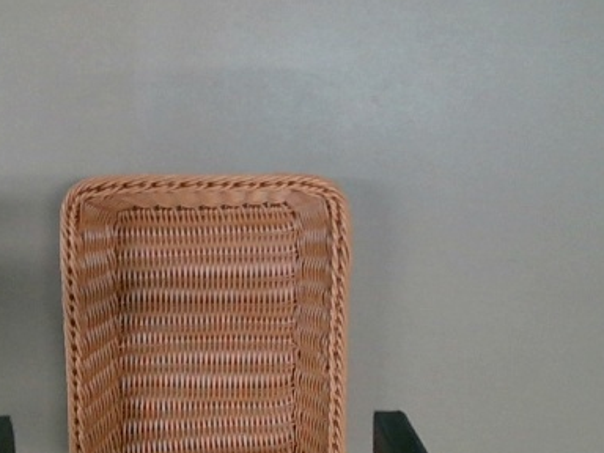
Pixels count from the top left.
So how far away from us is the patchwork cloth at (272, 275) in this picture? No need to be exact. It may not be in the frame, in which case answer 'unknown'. unknown
